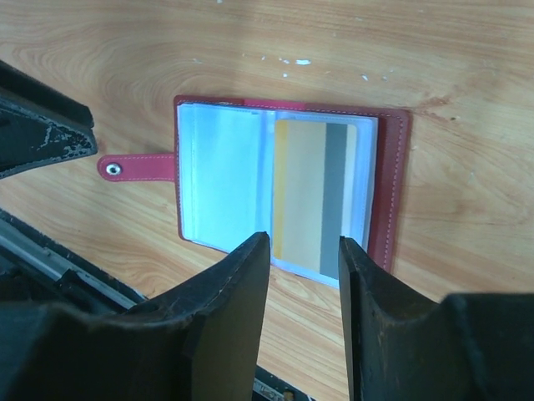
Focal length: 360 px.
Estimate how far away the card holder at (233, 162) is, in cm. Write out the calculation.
Physical size ≈ 8.5 cm
Edge pixels: (243, 235), (259, 100)
Size in the image = √((259 − 243)² + (235 − 100)²) = 136 px
Depth = focal length × physical size ÷ size in the image = 360 × 8.5 ÷ 136 = 22.5 cm
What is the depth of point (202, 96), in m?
0.24
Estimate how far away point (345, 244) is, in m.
0.13
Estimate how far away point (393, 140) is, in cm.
18.2
